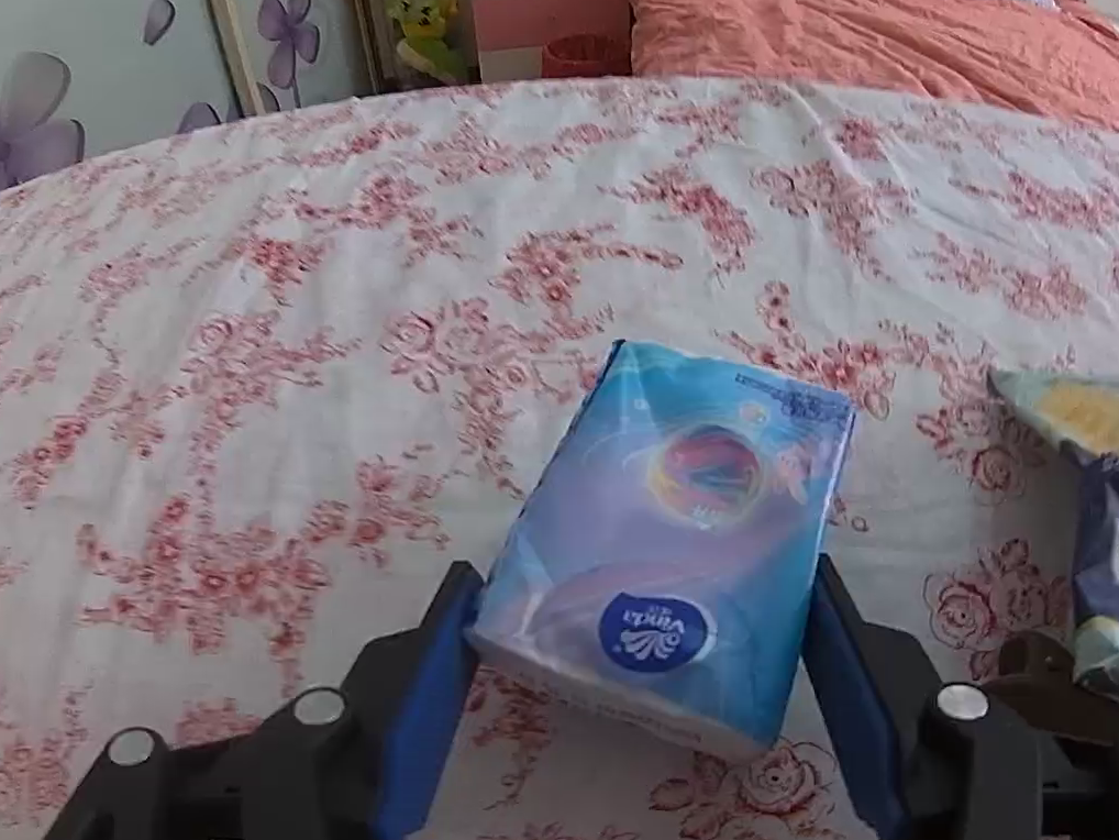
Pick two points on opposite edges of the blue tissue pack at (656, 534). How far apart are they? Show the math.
Actual size ≈ 5.0 cm
Edge pixels: (531, 495), (811, 584)
Size in the image = √((811 − 531)² + (584 − 495)²) = 294 px
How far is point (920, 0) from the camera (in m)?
1.348
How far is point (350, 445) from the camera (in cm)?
16.5
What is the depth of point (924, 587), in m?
0.139
